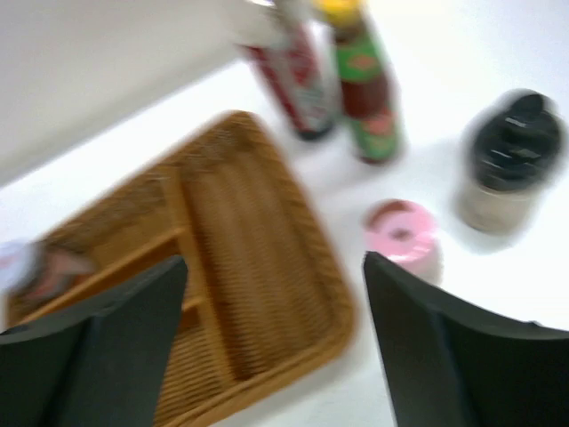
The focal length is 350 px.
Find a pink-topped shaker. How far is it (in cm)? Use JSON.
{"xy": [400, 226], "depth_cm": 23.2}
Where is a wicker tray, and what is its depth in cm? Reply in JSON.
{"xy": [268, 318], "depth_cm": 34.4}
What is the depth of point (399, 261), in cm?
22.6
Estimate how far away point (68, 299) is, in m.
0.389
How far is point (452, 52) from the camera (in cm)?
39.0
